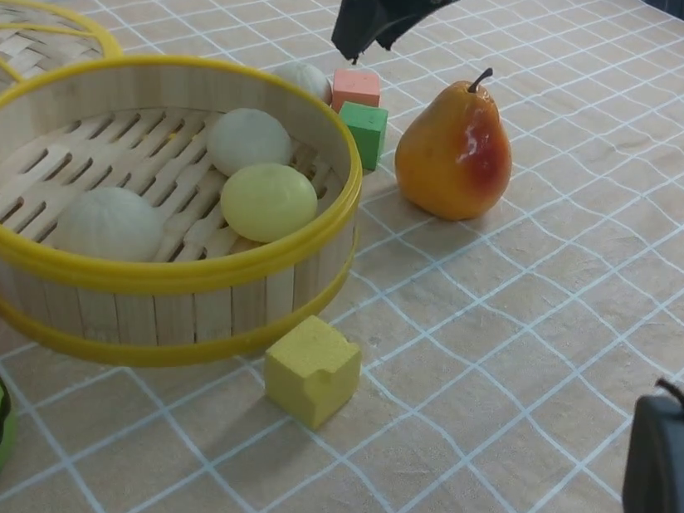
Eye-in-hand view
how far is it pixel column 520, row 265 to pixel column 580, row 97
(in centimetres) 31.1
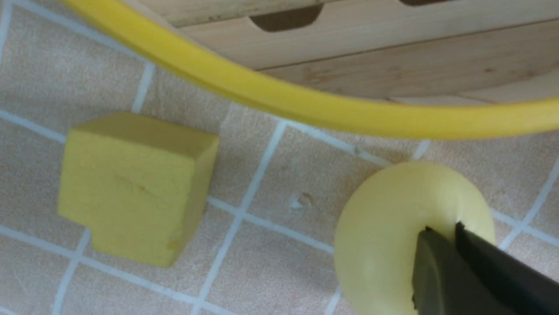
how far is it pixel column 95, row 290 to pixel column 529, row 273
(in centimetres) 15.1
